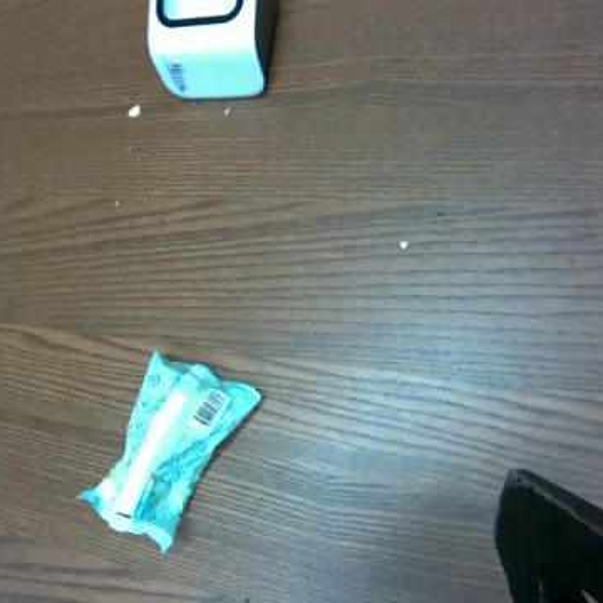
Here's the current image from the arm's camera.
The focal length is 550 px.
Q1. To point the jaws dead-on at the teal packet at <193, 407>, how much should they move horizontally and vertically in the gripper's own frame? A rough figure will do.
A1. The alignment correction needed for the teal packet at <193, 407> in the gripper's own frame is 3 centimetres to the left and 15 centimetres down.

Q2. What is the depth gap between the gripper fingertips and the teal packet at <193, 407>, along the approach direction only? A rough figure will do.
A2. The along-axis distance from the fingertips to the teal packet at <193, 407> works out to 23 centimetres.

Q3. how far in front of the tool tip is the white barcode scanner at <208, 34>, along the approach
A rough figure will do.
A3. Along where the gripper points, the separation between its tips and the white barcode scanner at <208, 34> is 38 centimetres.

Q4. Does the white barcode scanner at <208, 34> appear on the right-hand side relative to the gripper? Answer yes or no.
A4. No.

